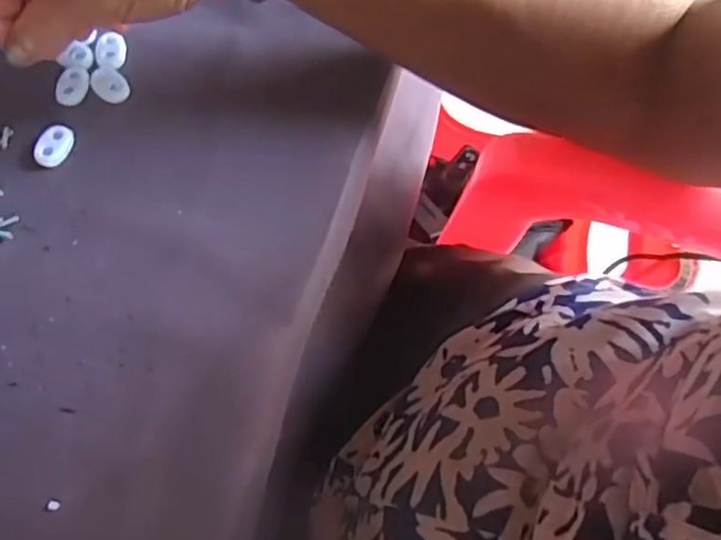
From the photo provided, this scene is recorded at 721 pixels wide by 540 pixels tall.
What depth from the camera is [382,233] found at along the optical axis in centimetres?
42.1

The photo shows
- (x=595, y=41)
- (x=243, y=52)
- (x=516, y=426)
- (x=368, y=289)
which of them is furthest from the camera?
(x=368, y=289)

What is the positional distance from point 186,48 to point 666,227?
27.6cm

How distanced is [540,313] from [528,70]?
0.12m

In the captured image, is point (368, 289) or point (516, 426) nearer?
point (516, 426)

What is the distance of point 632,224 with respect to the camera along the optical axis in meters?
0.40

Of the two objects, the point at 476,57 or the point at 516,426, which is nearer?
the point at 516,426

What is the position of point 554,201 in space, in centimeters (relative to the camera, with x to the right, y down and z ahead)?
(10.8, -3.9, 40.1)

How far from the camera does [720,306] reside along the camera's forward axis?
32.7 centimetres

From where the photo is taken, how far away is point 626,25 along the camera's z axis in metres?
0.32

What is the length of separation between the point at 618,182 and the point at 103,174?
0.27m

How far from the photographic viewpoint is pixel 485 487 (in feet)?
0.87

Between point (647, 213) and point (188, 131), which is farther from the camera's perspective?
point (647, 213)

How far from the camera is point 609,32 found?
31.9cm

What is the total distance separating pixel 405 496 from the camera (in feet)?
0.94

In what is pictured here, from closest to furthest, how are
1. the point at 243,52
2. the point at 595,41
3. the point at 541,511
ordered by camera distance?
the point at 541,511 → the point at 595,41 → the point at 243,52

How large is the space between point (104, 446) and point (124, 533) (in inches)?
1.40

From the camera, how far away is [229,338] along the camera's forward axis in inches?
12.02

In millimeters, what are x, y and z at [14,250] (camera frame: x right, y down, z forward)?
(-160, -9, 312)

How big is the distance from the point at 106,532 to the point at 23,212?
0.502 feet

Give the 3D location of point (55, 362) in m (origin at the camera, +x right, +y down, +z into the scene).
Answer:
(-0.132, 0.040, 0.293)

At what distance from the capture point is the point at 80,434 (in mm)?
281

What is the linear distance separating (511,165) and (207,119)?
0.550 ft
